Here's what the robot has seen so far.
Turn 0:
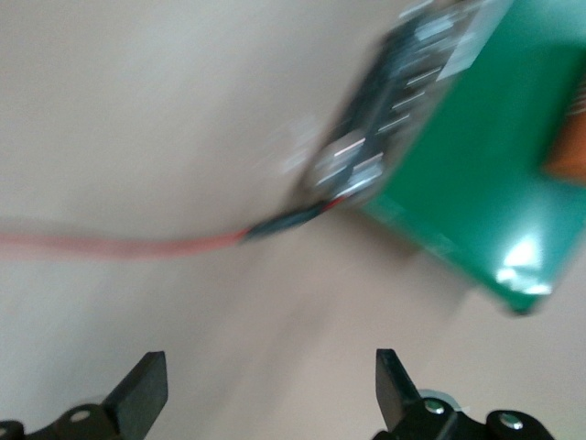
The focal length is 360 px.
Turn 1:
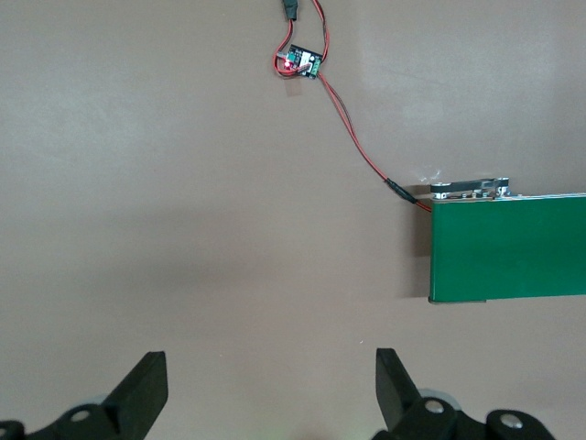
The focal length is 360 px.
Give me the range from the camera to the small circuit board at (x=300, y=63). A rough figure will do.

51 cm.

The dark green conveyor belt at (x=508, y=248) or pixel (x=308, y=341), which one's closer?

The dark green conveyor belt at (x=508, y=248).

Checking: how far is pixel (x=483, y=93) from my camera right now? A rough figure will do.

53 cm.

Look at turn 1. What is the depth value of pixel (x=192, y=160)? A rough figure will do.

56 cm.

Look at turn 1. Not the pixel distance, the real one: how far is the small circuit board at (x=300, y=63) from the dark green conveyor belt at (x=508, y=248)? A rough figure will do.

40 cm.

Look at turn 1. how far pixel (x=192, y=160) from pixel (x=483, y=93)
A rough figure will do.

45 cm.

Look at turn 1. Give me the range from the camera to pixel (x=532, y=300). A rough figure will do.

59 cm.

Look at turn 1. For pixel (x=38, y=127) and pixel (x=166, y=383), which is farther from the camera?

Pixel (x=38, y=127).

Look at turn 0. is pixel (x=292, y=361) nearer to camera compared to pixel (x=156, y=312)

No.

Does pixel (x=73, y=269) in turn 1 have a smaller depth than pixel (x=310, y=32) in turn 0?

No.

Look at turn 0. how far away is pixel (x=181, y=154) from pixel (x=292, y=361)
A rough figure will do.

17 cm.

